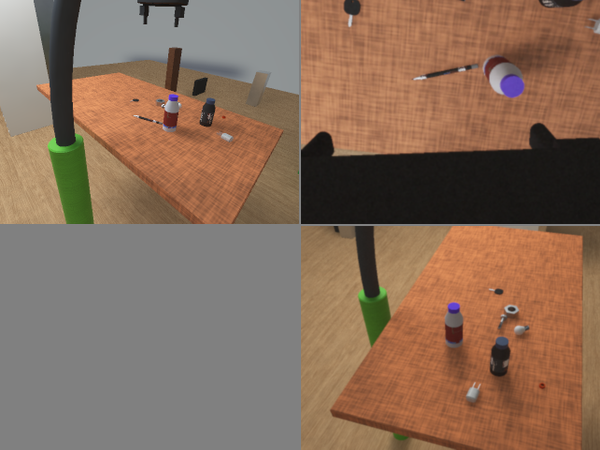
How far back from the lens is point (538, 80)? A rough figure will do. 18 in
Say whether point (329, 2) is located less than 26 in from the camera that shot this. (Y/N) Y
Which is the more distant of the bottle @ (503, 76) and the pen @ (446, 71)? the pen
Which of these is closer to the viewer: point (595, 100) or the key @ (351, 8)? the key @ (351, 8)
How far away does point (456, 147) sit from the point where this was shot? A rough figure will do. 20 in
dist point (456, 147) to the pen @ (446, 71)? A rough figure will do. 6 in
